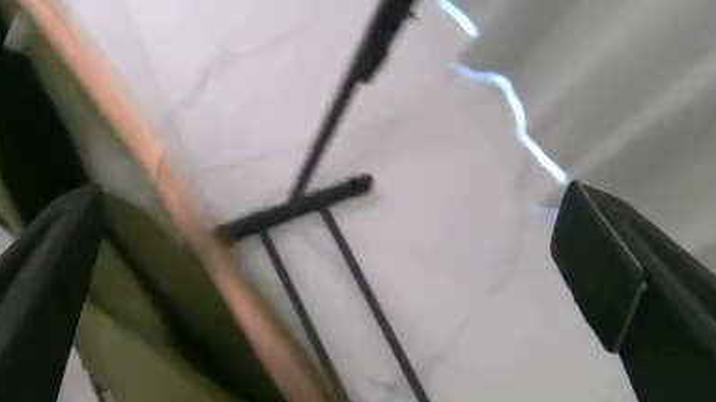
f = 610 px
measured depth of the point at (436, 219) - 1.3 m
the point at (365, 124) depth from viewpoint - 1.4 m
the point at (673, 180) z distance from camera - 1.2 m
